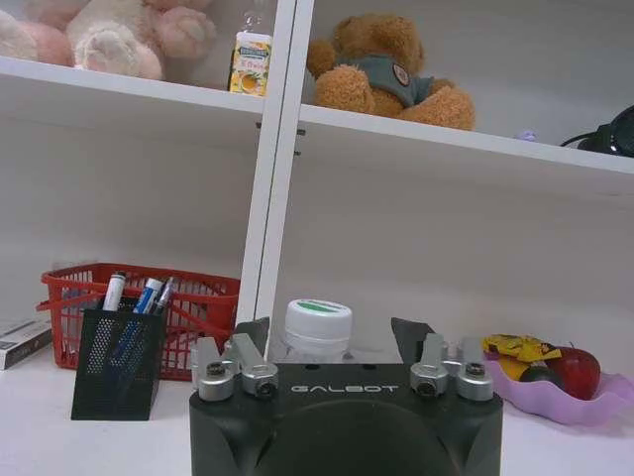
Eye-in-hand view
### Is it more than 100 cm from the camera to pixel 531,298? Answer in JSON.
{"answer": false}

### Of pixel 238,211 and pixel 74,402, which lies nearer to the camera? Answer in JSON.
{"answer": "pixel 74,402"}

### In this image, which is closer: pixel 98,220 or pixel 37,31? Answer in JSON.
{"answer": "pixel 37,31"}

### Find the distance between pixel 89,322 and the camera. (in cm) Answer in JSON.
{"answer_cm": 36.9}

